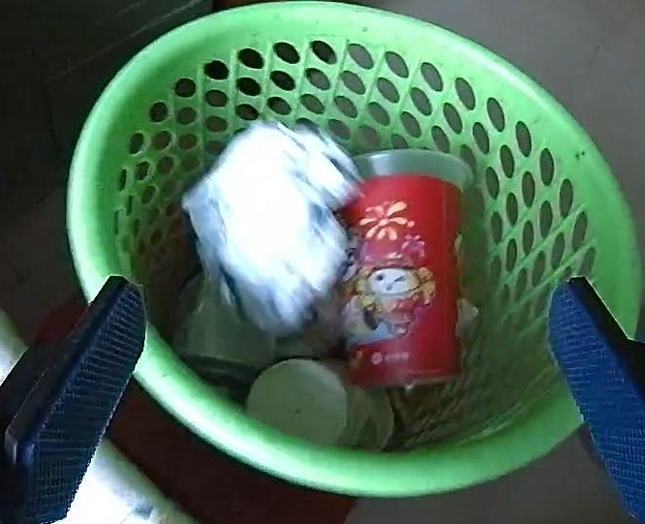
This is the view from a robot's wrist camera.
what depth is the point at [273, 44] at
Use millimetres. 321 mm
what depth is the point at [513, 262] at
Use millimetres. 362 mm
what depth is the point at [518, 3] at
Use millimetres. 1814 mm
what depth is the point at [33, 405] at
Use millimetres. 78 mm
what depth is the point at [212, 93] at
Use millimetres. 324 mm
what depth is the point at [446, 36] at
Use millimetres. 329 mm
